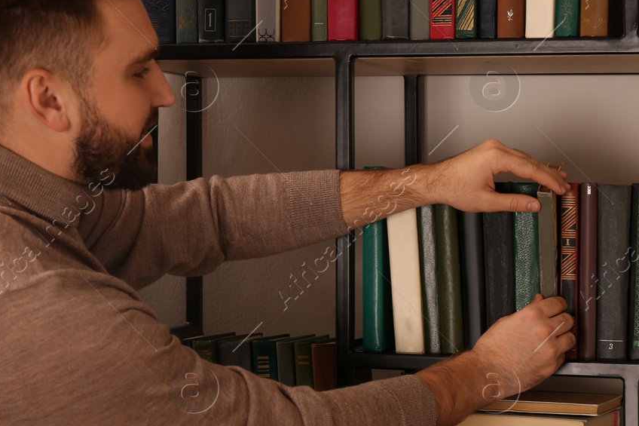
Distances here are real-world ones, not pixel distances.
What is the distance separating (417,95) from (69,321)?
2.74ft

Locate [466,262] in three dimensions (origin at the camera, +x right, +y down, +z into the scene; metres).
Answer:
(0.20, 0.07, 1.40)

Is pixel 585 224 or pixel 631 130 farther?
pixel 631 130

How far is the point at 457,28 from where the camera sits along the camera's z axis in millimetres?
1378

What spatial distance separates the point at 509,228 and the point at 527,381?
202mm

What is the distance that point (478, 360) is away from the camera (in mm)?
1321

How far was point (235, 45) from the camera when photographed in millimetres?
1462

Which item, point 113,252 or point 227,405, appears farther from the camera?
point 113,252

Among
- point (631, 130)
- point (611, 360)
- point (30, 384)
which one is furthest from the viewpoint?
point (631, 130)

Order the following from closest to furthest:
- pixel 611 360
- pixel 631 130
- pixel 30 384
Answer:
1. pixel 30 384
2. pixel 611 360
3. pixel 631 130

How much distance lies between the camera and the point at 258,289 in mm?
1822

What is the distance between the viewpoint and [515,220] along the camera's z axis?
53.6 inches

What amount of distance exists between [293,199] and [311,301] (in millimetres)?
392

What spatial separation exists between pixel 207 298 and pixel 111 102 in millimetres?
682

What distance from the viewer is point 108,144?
1237 millimetres

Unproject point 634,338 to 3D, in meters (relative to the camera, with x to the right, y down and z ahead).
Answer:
(0.41, 0.16, 1.33)

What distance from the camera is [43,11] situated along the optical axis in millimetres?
1199

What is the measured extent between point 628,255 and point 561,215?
10 centimetres

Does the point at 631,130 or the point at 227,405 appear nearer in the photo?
the point at 227,405

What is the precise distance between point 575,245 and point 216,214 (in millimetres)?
494

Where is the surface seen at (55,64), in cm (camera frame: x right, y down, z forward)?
(-30, -17, 120)

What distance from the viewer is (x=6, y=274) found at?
108 centimetres

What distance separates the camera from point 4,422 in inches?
43.0
